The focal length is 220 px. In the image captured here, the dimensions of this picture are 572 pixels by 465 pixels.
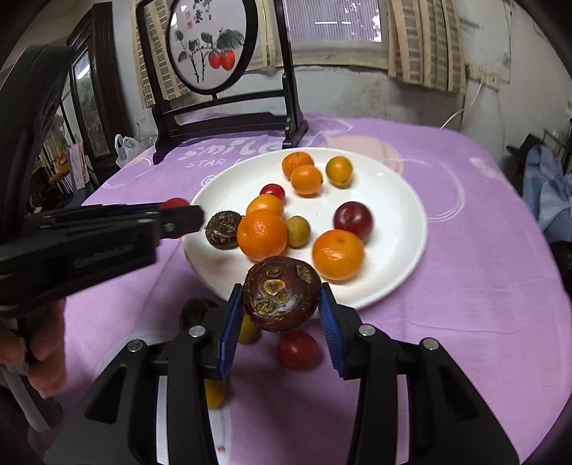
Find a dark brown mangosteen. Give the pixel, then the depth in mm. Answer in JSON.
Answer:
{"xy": [281, 292], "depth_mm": 106}

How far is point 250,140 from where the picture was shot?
1.404 ft

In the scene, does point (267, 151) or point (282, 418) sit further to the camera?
point (267, 151)

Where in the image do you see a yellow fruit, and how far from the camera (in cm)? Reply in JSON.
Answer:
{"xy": [248, 331], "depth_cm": 14.9}

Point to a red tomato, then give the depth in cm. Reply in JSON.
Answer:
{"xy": [299, 350], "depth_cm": 12.6}

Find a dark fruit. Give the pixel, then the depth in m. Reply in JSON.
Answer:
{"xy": [223, 229], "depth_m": 0.212}

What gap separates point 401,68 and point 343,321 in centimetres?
89.6

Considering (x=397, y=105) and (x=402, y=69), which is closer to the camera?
(x=402, y=69)

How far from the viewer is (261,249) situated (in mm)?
181

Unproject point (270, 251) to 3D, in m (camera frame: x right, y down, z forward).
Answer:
(-0.011, 0.015, 0.183)

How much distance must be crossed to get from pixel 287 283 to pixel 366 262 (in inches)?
4.31

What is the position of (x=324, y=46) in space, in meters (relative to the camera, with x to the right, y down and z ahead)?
(0.178, -0.820, 0.691)

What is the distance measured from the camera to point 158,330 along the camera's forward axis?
165mm

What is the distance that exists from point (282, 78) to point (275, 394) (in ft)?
1.400

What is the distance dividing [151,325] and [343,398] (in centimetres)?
17.7

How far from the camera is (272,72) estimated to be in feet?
2.700

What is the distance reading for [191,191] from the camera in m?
0.317

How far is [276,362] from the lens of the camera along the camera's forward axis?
143mm

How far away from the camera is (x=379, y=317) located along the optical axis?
0.155 metres

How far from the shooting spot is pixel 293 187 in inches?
10.33

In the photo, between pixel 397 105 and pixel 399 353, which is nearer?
pixel 399 353

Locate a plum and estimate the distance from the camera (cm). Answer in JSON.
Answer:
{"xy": [353, 219], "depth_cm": 18.4}
